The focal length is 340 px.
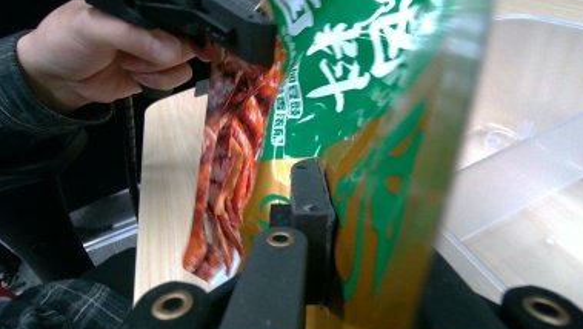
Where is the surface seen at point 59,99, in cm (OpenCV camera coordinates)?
(-17.9, -5.0, 25.3)

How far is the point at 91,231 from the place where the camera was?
1.182 metres

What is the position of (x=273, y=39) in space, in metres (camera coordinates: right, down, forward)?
(-0.009, -0.058, 0.154)

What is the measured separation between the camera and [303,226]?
0.077 metres

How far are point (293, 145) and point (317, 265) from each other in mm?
68

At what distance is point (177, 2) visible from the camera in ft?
0.532

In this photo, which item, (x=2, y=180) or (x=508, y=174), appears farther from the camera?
(x=2, y=180)

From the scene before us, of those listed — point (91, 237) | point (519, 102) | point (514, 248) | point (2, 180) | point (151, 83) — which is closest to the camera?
point (514, 248)

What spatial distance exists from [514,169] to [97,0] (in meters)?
0.247

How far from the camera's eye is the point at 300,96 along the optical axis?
0.463ft

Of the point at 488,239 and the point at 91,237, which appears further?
the point at 91,237

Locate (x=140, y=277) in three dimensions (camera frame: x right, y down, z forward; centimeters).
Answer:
(-11.2, 8.4, 24.8)

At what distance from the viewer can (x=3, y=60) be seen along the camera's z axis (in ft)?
0.769

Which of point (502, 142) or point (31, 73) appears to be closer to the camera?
point (31, 73)

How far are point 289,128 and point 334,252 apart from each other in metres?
0.073

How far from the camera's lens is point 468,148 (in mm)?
271

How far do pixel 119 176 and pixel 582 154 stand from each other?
110.7 centimetres

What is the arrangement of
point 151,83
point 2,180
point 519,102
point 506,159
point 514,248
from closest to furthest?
point 506,159, point 514,248, point 151,83, point 519,102, point 2,180

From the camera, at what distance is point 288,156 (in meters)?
0.140

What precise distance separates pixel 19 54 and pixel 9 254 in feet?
4.196

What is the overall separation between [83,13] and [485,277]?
0.253m

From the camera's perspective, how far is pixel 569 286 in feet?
0.589

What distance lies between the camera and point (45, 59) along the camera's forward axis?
8.59 inches
